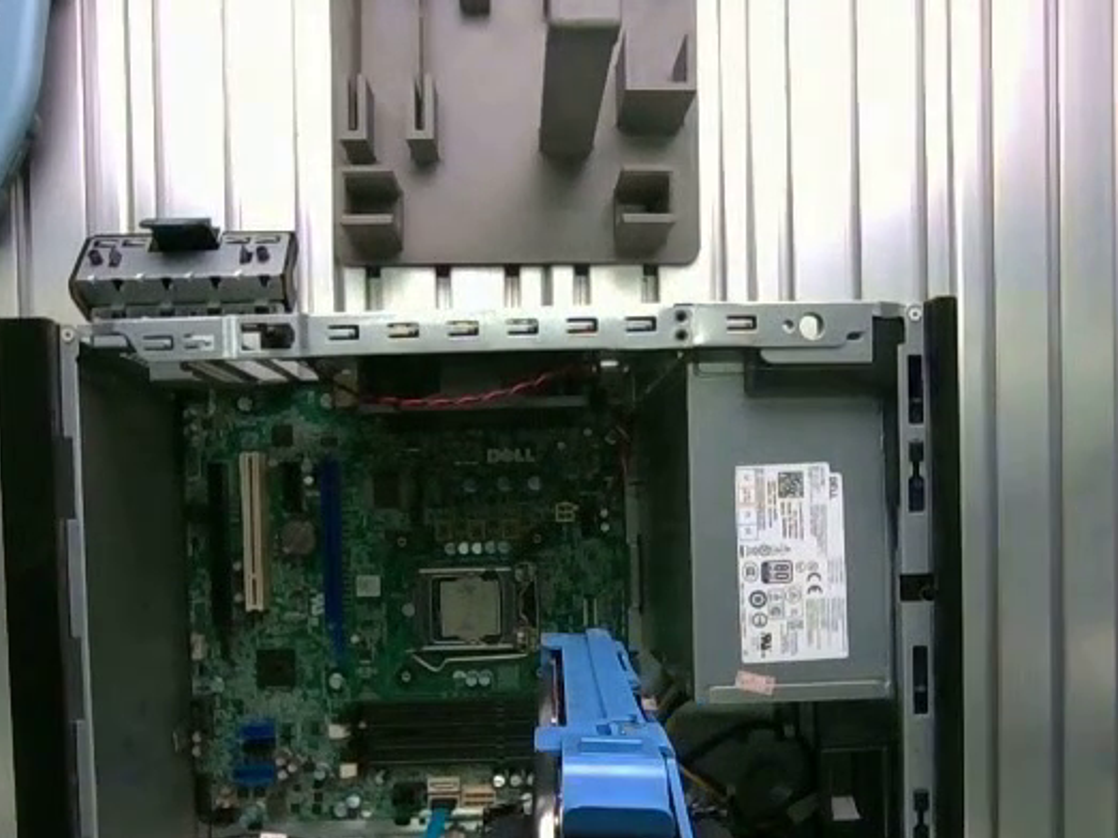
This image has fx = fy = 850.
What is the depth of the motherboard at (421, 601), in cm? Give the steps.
True span ≈ 24.5 cm
Endpoints: (192, 608), (630, 596)
Apparent span = √((630 - 192)² + (608 - 596)²) = 438 px
Distance = focal length · true span / apparent span = 850 · 24.5 / 438 = 47.5 cm
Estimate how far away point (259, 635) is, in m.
0.47
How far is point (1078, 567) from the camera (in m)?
0.50
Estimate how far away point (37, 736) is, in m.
0.31
